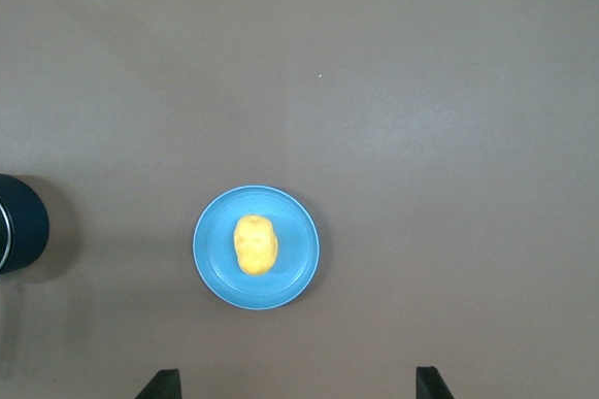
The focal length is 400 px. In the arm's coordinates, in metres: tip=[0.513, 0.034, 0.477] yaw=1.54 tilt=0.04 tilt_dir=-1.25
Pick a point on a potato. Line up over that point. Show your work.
Potato: pixel (257, 244)
Spot straight below the gripper: (326, 228)
Offset right in the image ≈ -0.101 m
Offset up in the image ≈ -0.016 m
Image right, in the arm's axes = (cos(yaw), sin(yaw)) = (cos(1.54), sin(1.54)) = (0.031, 1.000)
Image up, in the arm's axes = (-sin(yaw), cos(yaw)) = (-1.000, 0.031)
Move = offset right × image right + offset up × image up = -0.101 × (0.031, 1.000) + (-0.016) × (-1.000, 0.031) = (0.013, -0.101) m
Goal = tip + move = (0.513, 0.034) + (0.013, -0.101) = (0.526, -0.067) m
Length of the move = √(0.013² + (-0.101)²) = 0.102 m
Lined up before moving (within 0.02 m)? 0.102 ≥ 0.02, so no
